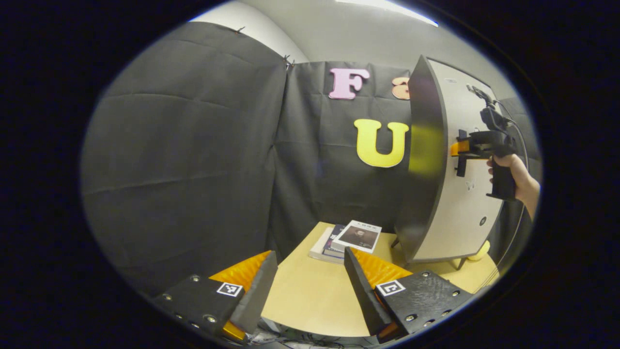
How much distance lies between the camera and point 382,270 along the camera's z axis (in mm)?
90

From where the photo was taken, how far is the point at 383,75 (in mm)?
846

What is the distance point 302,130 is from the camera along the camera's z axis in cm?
99.4

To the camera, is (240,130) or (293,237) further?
(293,237)

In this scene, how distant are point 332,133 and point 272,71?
2.396 feet

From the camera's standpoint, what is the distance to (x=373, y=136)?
34.99 inches

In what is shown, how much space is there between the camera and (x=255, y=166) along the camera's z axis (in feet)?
2.897

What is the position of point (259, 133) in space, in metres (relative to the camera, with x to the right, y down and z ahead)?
(-0.306, -0.298, 0.887)

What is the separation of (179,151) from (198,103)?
0.927 feet

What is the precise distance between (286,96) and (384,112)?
720 millimetres

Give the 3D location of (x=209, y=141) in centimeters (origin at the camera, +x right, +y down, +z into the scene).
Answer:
(-49.0, -19.0, 62.3)

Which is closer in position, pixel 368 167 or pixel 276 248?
pixel 368 167

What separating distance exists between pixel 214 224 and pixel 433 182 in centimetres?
97.2

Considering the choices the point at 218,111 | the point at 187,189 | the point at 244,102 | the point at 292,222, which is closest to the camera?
the point at 187,189

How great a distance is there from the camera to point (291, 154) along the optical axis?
1007 millimetres

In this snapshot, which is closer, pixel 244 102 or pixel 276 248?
pixel 244 102

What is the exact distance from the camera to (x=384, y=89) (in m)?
0.856

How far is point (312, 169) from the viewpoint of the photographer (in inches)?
39.68

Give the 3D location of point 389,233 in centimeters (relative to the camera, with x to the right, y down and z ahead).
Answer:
(55.2, 44.8, 89.4)

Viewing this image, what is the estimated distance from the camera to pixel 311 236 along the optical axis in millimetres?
815

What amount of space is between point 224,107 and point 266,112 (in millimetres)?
303

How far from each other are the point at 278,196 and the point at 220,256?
604mm

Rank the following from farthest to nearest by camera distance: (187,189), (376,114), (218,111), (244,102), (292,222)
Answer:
(292,222) → (376,114) → (244,102) → (218,111) → (187,189)
